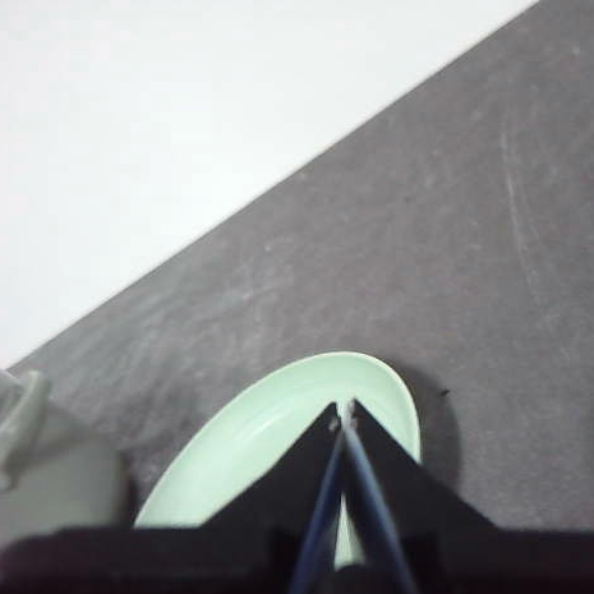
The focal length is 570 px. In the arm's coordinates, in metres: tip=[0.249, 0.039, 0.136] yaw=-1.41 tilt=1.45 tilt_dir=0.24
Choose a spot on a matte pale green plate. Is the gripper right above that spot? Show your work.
Matte pale green plate: at (251, 433)
Going straight down, the gripper lands: below the picture
Error right in the picture: about -0.144 m
Error up in the picture: about 0.182 m
Picture right, in the arm's axes = (cos(yaw), sin(yaw)) = (cos(-1.41), sin(-1.41)) = (0.160, -0.987)
Picture up, in the arm's axes = (-sin(yaw), cos(yaw)) = (0.987, 0.160)
Move = error right * picture right + error up * picture up = -0.144 * (0.160, -0.987) + 0.182 * (0.987, 0.160) = (0.157, 0.171) m
Target = tip + move = (0.249, 0.039) + (0.157, 0.171) = (0.406, 0.210) m
Length of the move = sqrt(0.157^2 + 0.171^2) = 0.232 m
Lined up (within 0.02 m)? 0.232 >= 0.02, so no
